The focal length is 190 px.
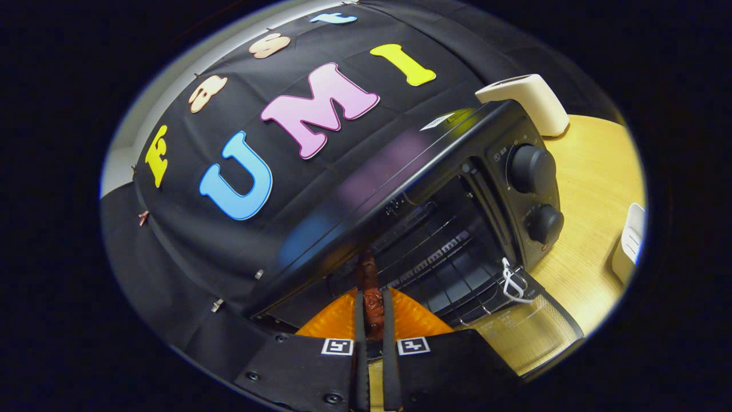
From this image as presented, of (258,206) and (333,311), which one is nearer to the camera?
(333,311)

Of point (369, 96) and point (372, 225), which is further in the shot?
point (369, 96)

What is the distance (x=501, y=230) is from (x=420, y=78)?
0.741 m

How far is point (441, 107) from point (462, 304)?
2.346 feet

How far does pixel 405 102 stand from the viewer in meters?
0.549

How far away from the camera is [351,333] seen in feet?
0.255

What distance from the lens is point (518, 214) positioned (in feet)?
0.318

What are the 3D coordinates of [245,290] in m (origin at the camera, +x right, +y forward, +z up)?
(-0.585, 0.654, -0.412)

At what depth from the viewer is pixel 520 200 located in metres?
0.092

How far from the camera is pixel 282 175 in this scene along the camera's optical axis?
58.7cm

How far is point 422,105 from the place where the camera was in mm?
557

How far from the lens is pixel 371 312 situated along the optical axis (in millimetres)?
104

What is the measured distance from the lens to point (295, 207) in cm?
62.2

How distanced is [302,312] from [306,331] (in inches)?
5.39

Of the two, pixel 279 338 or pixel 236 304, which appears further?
pixel 236 304

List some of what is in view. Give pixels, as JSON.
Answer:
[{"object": "pale wooden table", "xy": [595, 189]}]

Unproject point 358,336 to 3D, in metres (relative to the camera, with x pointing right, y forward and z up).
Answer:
(-0.007, 0.073, -0.069)

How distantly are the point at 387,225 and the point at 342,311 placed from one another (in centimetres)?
7.0
